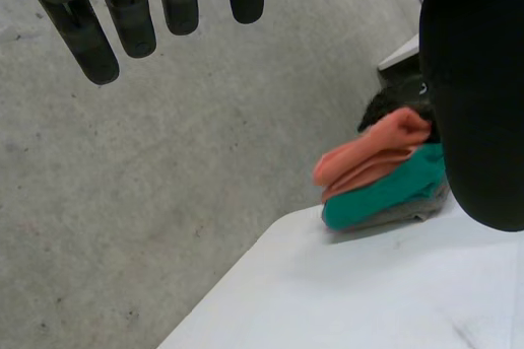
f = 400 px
- the cloth at (x=362, y=161) aperture needed (metres): 0.07
- the cloth at (x=362, y=161) length estimate (metres): 0.19
